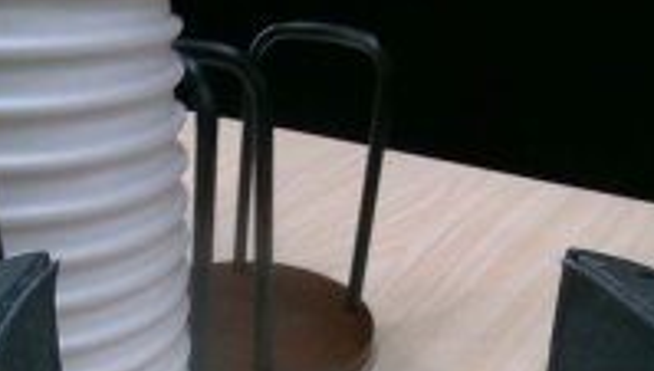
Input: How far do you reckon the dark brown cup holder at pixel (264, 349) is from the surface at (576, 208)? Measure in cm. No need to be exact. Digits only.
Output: 31
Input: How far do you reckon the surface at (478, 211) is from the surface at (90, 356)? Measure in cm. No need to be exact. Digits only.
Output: 35
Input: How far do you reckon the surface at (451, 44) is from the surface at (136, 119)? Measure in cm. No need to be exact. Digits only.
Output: 76
